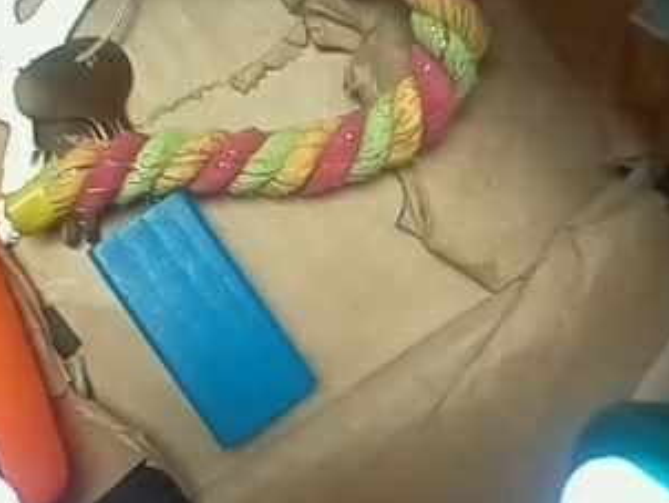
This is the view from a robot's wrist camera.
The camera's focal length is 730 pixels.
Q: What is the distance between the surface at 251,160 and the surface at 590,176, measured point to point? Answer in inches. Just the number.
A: 3.7
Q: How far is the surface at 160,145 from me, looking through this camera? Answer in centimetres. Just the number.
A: 18.2
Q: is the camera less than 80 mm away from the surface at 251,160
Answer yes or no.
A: No.
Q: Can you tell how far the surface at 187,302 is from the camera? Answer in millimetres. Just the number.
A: 185
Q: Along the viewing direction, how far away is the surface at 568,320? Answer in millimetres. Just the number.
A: 193
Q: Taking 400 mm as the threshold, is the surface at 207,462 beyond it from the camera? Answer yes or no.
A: No.
